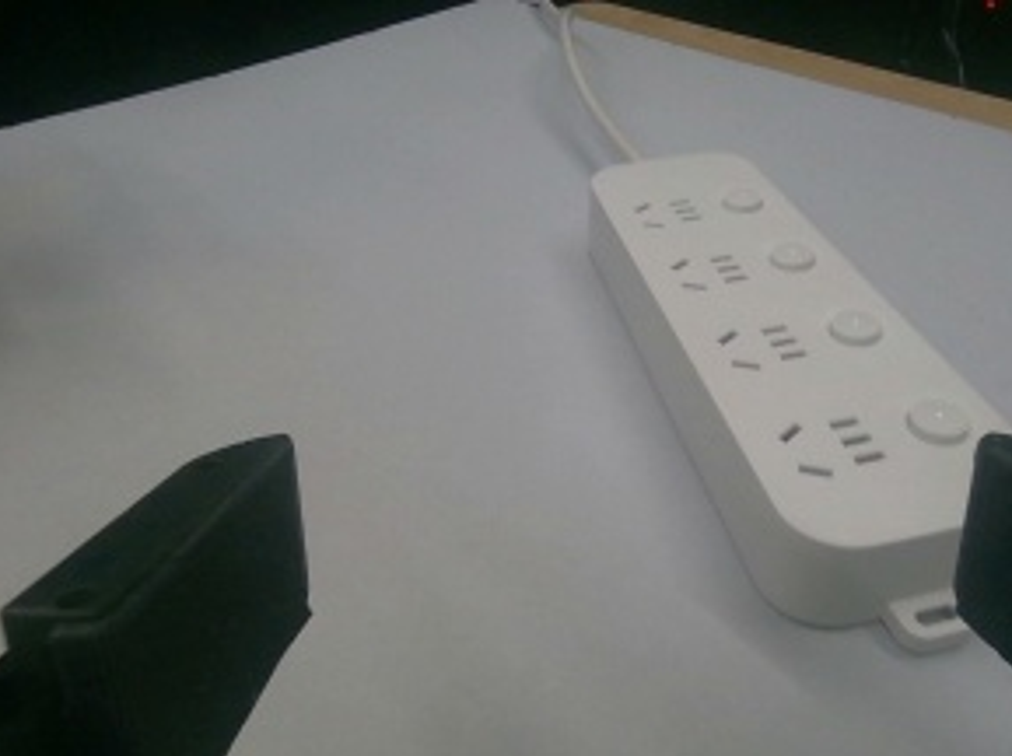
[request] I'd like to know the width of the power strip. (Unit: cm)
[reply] 7.1 centimetres
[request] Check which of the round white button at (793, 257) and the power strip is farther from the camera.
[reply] The round white button
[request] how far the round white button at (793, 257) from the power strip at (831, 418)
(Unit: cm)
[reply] 7.7 centimetres
